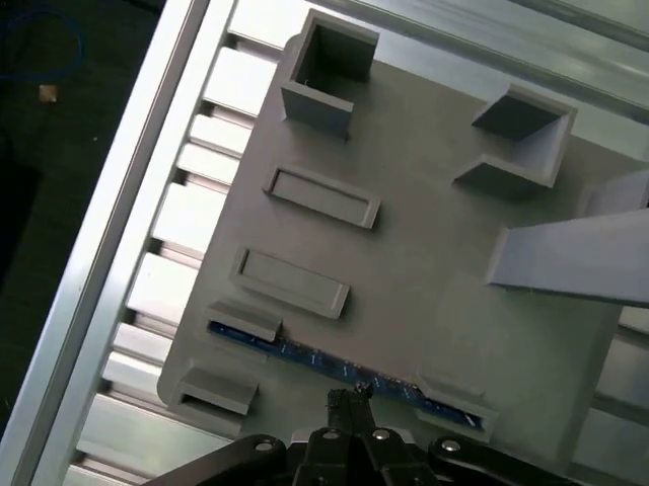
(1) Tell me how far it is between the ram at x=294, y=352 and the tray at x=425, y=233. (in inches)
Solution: 3.5 inches
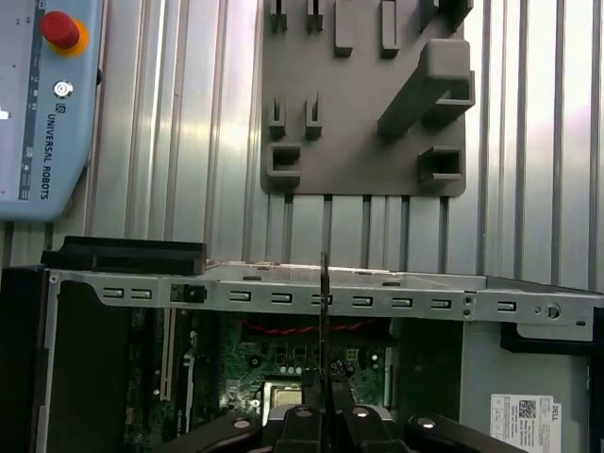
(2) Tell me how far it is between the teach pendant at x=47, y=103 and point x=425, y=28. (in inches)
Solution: 14.7 inches
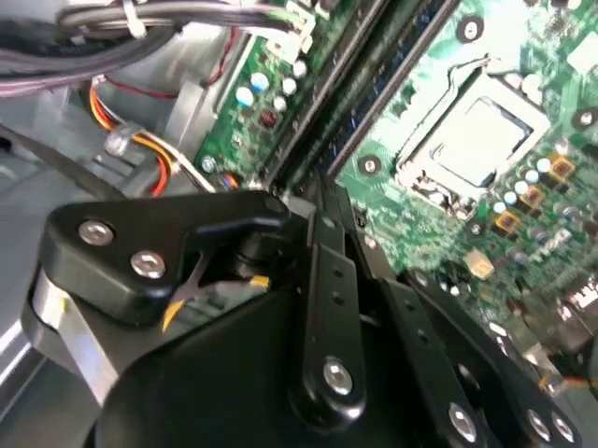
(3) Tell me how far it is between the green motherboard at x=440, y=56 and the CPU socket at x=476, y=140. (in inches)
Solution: 1.7 inches
